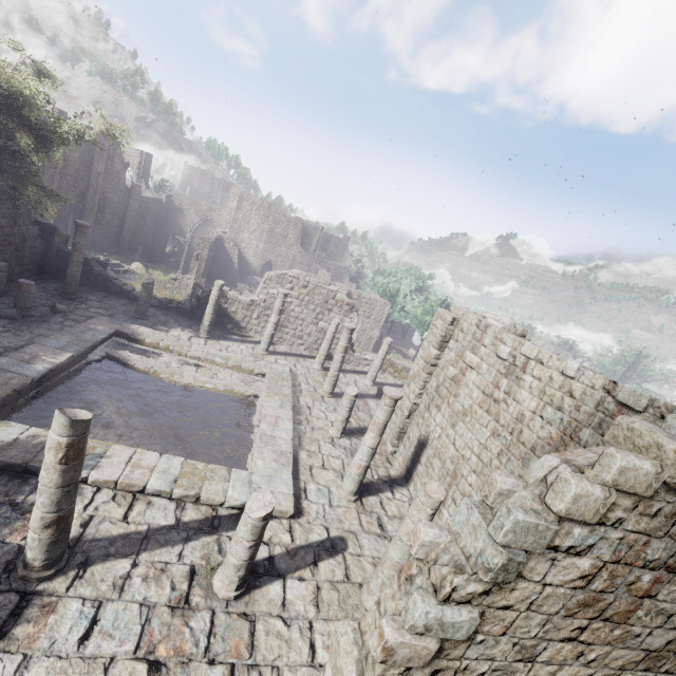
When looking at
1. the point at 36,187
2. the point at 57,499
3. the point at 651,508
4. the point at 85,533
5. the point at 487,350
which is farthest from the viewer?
the point at 36,187

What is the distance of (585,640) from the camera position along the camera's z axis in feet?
13.1

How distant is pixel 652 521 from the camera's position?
3.46 m

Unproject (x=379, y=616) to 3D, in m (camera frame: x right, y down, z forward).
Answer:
(0.49, 3.25, 3.95)

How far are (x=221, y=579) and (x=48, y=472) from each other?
3.88 m

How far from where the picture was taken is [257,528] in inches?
258

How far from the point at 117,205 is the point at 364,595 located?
47.2 metres

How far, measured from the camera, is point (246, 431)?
12836 millimetres

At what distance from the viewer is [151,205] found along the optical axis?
145 ft

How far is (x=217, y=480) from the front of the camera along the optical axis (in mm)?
9305

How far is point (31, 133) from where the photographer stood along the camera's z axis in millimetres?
13930

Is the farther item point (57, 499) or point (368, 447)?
point (368, 447)

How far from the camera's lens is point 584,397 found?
7727 mm

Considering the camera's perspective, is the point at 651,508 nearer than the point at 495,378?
Yes

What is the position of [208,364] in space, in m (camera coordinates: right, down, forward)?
(-6.32, 1.31, 16.50)

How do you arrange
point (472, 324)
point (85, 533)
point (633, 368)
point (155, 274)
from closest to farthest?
point (85, 533), point (472, 324), point (155, 274), point (633, 368)

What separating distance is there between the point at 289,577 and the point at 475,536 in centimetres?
609

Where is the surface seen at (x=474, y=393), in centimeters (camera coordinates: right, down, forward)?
(451, 183, 1113)

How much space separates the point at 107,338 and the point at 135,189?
34936mm

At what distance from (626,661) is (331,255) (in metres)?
61.4

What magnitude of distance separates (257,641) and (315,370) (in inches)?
580

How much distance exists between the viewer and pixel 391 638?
11.1 ft

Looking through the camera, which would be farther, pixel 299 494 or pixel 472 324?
pixel 472 324
